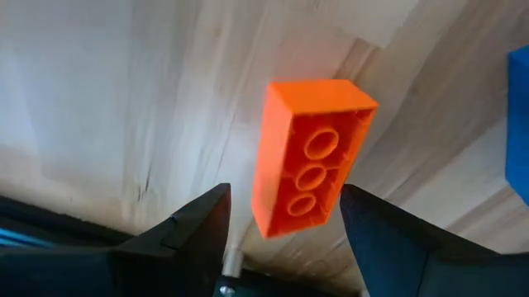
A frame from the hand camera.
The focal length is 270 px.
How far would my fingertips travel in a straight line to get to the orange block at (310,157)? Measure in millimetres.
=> roughly 29 millimetres
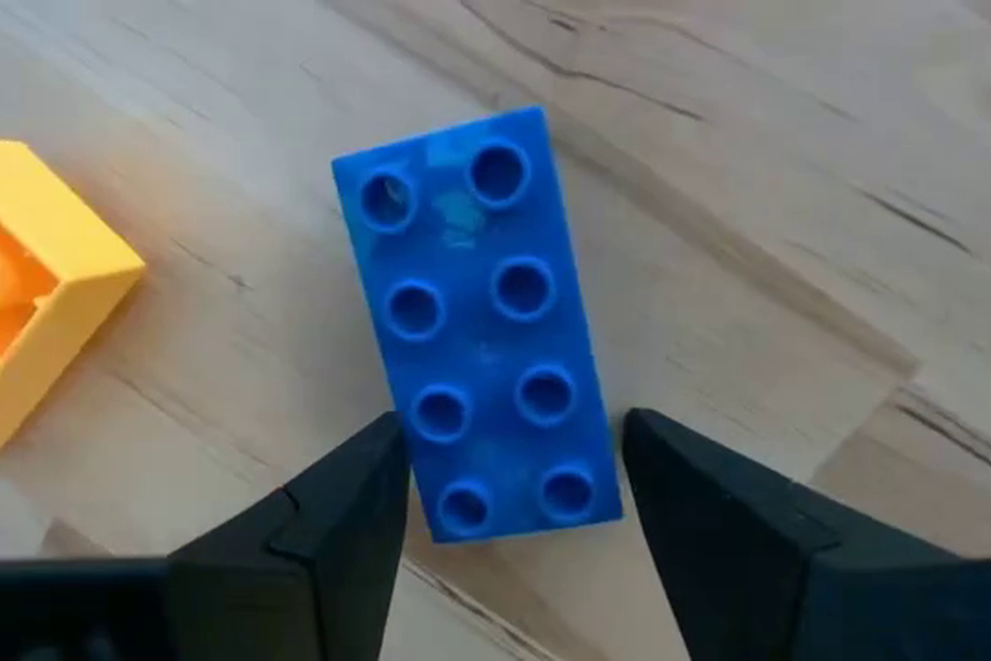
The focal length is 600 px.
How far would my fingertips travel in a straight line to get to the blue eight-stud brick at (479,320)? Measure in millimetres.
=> roughly 32 millimetres
